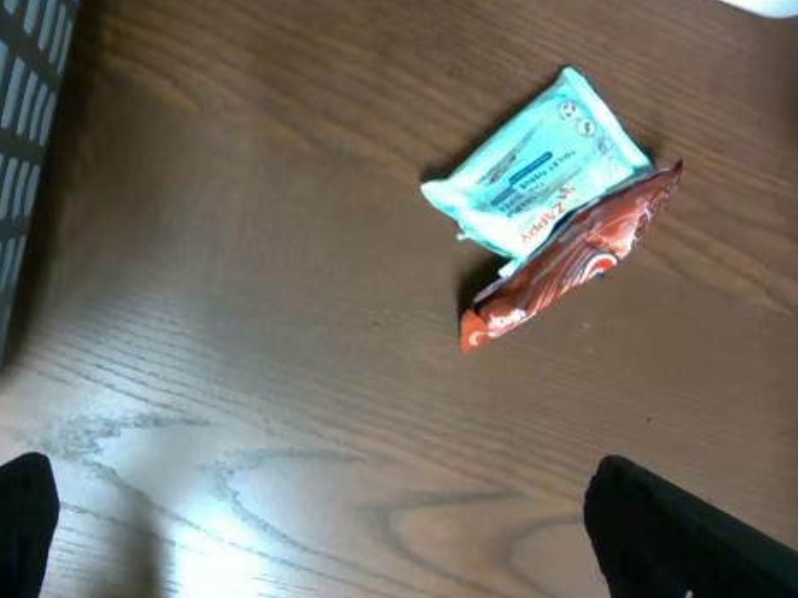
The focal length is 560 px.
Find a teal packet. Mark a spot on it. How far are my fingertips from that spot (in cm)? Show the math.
Where the fingertips would meet: at (312, 487), depth ≈ 9.5 cm
Teal packet: at (561, 157), depth ≈ 33.8 cm
Ahead = object depth - fingertip depth = 33.8 - 9.5 = 24.3 cm
Right of the fingertips ≈ 14.8 cm
Down from the fingertips ≈ -11.4 cm
Straight-line distance = sqrt(ahead^2 + right^2 + down^2) = sqrt(24.3^2 + 14.8^2 + (-11.4)^2) = 30.7 cm
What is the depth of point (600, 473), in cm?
9.3
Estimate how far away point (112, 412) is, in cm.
34.4
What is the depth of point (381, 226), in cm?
35.7
